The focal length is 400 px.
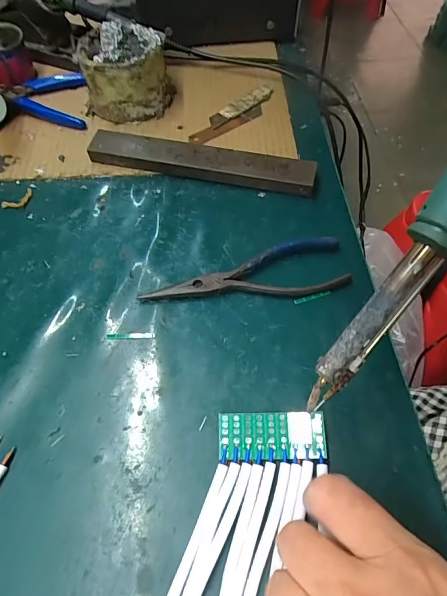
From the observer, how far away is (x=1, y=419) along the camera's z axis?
0.256m

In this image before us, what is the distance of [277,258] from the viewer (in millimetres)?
312

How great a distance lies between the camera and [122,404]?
262mm

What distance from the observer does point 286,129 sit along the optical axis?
1.307ft

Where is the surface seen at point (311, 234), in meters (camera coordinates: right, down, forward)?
(0.071, -0.052, 0.323)

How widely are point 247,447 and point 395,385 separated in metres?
0.106

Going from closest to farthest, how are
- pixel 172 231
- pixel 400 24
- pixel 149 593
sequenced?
1. pixel 149 593
2. pixel 172 231
3. pixel 400 24

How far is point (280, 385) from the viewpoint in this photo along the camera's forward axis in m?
0.262

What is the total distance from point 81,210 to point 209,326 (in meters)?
0.166

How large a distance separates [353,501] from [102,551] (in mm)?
143

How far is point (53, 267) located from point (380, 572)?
29.2cm

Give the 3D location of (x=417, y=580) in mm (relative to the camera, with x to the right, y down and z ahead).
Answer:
(66, 97, 136)

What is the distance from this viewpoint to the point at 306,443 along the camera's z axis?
0.772ft

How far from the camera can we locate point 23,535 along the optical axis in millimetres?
222

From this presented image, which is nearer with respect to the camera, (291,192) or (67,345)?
(67,345)

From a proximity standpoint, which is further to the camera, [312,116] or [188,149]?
[312,116]

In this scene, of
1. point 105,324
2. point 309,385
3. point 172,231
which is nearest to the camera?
point 309,385

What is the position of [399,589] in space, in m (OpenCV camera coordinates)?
(0.060, 0.099, 0.135)

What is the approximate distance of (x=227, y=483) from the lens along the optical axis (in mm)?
229

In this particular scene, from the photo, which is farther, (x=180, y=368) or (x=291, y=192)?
(x=291, y=192)

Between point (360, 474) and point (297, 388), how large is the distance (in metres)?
0.061

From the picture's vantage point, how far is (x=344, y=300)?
295 mm

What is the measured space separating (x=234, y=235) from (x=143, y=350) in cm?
12.3
